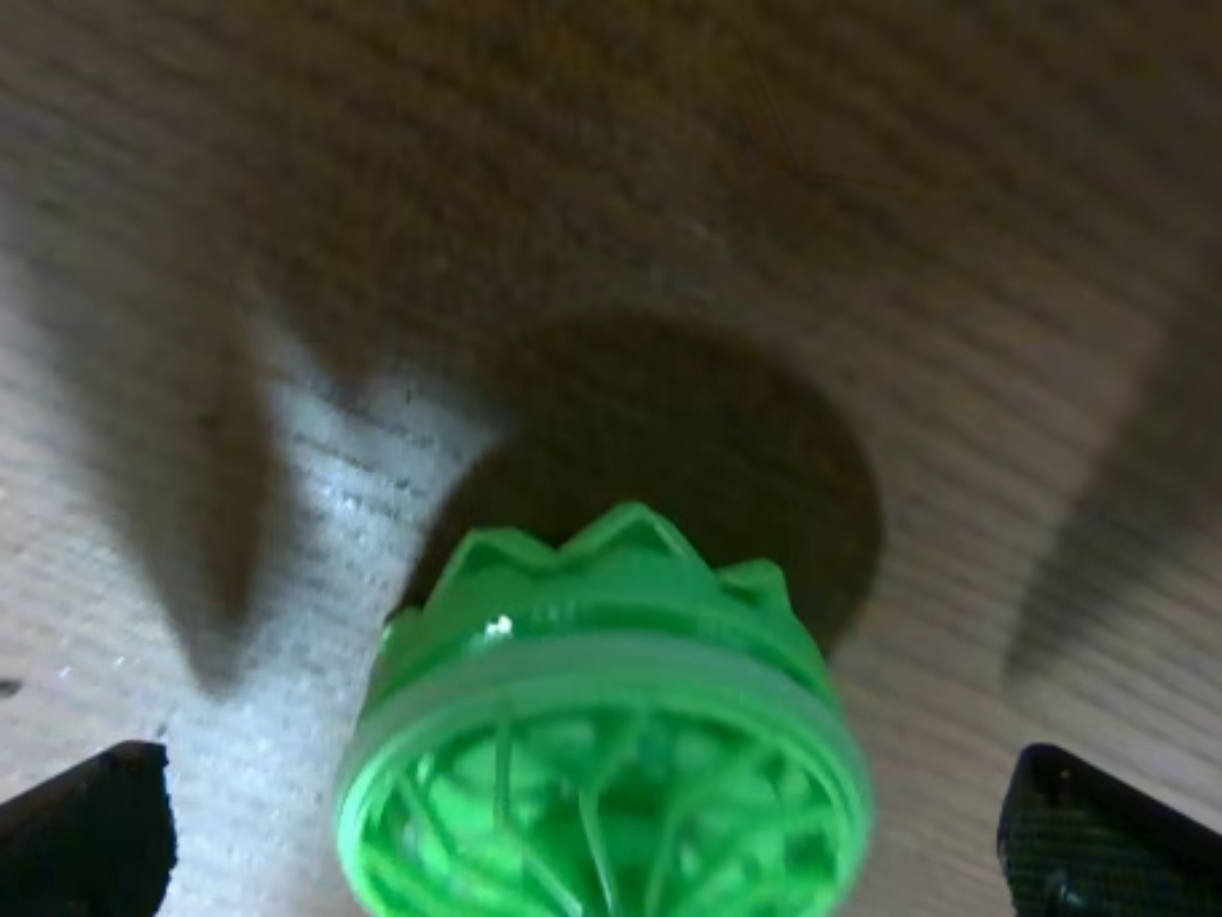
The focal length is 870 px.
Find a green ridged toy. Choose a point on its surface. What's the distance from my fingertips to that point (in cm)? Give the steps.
Where the fingertips would meet: at (567, 791), depth ≈ 9.5 cm
Green ridged toy: at (606, 795), depth ≈ 7.7 cm
Ahead = object depth - fingertip depth = 7.7 - 9.5 = -1.8 cm
Right of the fingertips ≈ 0.4 cm
Down from the fingertips ≈ -0.6 cm
Distance = sqrt(ahead^2 + right^2 + down^2) = sqrt((-1.8)^2 + 0.4^2 + (-0.6)^2) = 1.9 cm
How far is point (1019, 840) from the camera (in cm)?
9.6
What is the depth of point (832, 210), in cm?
7.3
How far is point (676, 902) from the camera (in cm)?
8.2
